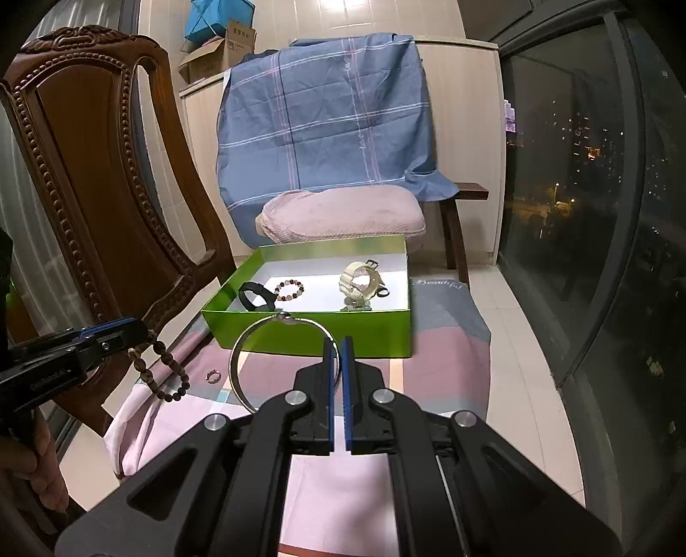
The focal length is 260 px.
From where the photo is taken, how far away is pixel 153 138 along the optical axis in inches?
37.22

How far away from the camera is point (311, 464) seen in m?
0.20

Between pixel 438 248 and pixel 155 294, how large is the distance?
1.18 meters

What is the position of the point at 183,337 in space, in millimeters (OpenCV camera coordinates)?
(-242, 92, 353)

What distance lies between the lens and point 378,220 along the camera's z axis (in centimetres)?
50.1

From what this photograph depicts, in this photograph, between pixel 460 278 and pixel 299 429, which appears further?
pixel 460 278

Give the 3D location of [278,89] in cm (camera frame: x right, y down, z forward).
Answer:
(-25.8, -81.0, 89.6)

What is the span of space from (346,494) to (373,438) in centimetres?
17.5

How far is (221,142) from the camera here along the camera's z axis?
98.0cm

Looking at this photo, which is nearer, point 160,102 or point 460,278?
point 160,102

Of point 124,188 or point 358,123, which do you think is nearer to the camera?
point 124,188

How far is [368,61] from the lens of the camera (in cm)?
79.3

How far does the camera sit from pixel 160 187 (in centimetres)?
107.1

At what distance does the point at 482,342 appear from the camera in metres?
0.32

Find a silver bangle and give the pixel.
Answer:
(257, 343)

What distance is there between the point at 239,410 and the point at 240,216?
89.8 cm

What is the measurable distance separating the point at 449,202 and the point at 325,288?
0.67 m

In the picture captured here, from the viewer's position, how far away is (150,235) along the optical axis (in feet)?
1.03
